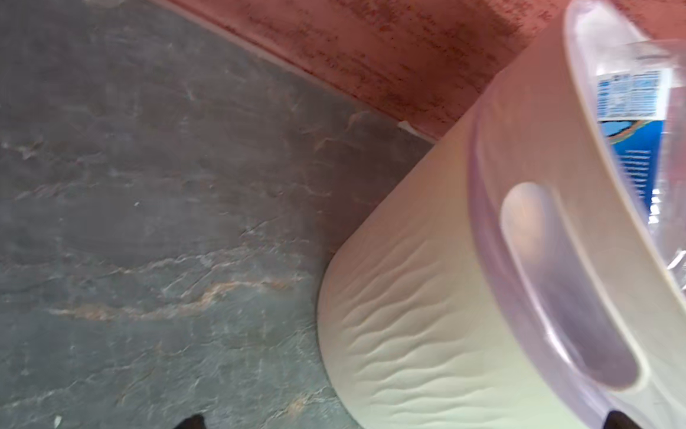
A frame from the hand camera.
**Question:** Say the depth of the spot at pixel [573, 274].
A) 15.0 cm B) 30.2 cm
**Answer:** A)

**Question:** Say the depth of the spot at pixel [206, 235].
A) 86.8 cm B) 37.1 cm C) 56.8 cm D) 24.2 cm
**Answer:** B)

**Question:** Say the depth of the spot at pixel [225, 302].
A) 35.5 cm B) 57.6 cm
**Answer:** A)

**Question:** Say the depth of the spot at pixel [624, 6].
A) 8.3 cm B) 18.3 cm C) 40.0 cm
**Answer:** C)

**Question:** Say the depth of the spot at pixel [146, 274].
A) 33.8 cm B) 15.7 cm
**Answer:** A)

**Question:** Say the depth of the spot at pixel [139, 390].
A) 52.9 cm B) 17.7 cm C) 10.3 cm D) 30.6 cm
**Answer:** D)

